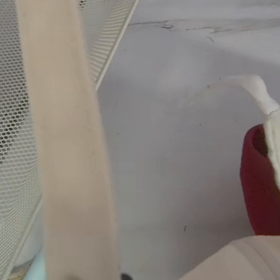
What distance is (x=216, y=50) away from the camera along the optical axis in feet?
1.398

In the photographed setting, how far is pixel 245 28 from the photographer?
0.439 m

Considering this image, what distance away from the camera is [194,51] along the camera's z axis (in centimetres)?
42.6

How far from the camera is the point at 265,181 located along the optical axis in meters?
0.248

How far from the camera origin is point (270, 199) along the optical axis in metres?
0.249

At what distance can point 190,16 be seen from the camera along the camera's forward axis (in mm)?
446

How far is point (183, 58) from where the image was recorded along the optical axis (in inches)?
16.59
